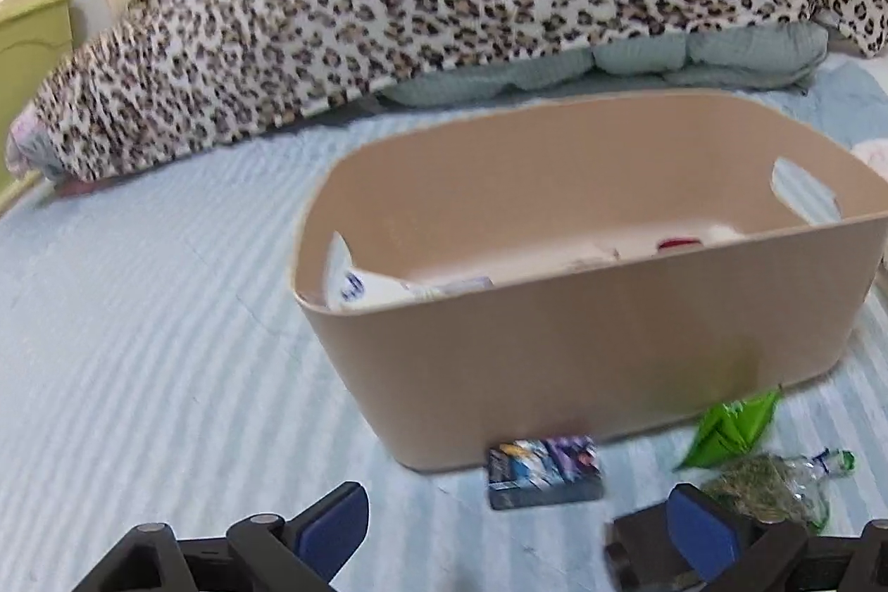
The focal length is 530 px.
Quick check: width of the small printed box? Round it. 3cm
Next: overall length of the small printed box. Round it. 5cm
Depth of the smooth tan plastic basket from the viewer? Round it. 21cm
